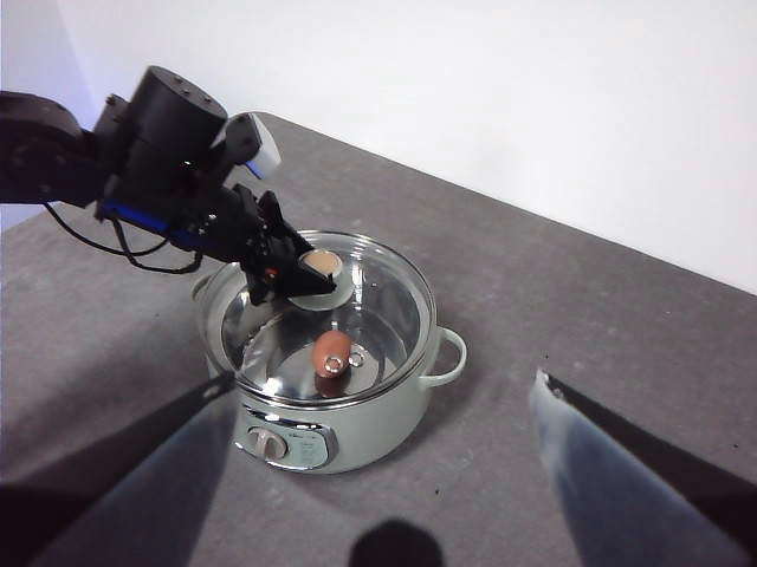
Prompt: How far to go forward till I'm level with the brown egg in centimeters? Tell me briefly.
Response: Approx. 38.5 centimeters.

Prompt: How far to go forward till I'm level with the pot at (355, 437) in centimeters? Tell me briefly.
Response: Approx. 30.1 centimeters.

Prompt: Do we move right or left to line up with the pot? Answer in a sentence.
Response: That's left.

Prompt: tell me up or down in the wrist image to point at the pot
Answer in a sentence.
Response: The gripper should go down.

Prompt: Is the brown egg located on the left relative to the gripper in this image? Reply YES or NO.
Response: YES.

